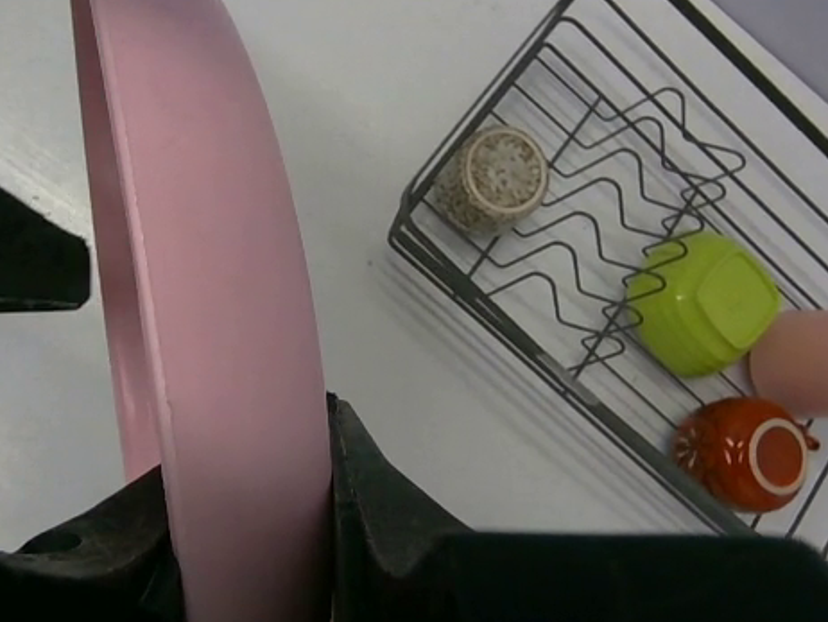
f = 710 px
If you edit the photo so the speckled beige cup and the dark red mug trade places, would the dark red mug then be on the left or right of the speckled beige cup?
left
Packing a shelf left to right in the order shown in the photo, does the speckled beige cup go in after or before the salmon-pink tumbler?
before
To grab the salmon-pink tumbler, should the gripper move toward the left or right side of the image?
right
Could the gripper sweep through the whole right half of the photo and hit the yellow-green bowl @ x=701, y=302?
yes
